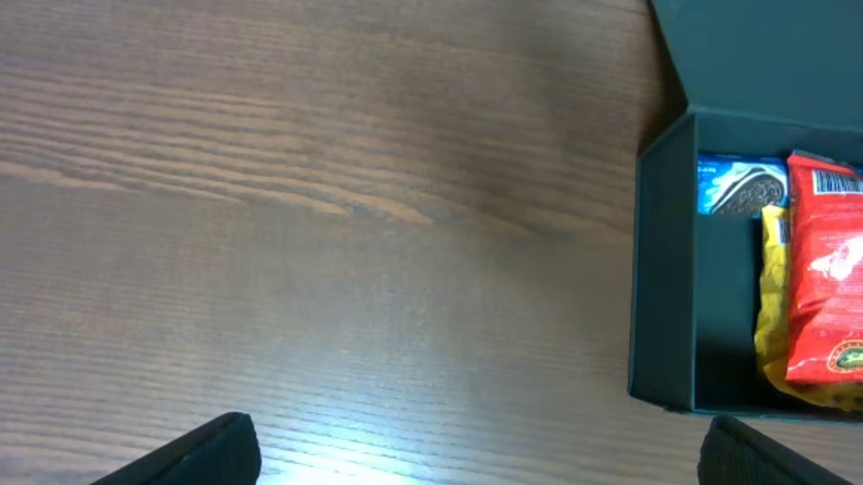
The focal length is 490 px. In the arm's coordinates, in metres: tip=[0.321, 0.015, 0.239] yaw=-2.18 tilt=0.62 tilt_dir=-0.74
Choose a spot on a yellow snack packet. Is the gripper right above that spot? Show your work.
Yellow snack packet: pixel (850, 396)
Where the gripper would land: (440, 371)
Error right in the picture ~ 0.270 m
Error up in the picture ~ -0.014 m
Picture right, in the arm's axes = (cos(yaw), sin(yaw)) = (cos(-2.18), sin(-2.18)) = (-0.572, -0.820)
Picture up, in the arm's axes = (-sin(yaw), cos(yaw)) = (0.820, -0.572)
Move = error right * picture right + error up * picture up = 0.270 * (-0.572, -0.820) + (-0.014) * (0.820, -0.572) = (-0.166, -0.213) m
Target = tip + move = (0.321, 0.015) + (-0.166, -0.213) = (0.155, -0.198) m
Distance to move = sqrt((-0.166)**2 + (-0.213)**2) = 0.270 m
Lined up (within 0.02 m)? 0.270 >= 0.02, so no
